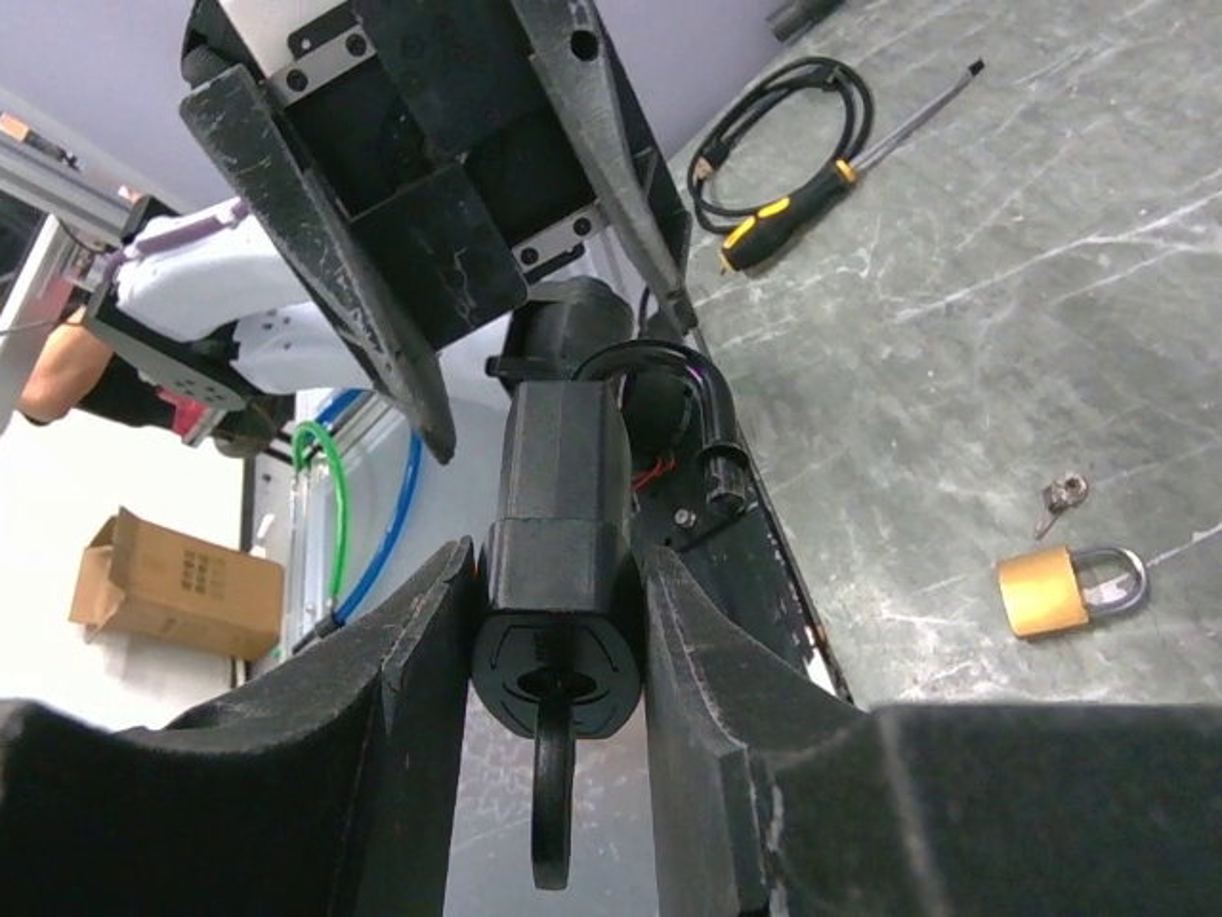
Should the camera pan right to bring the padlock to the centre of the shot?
yes
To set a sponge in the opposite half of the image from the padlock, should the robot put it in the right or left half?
left
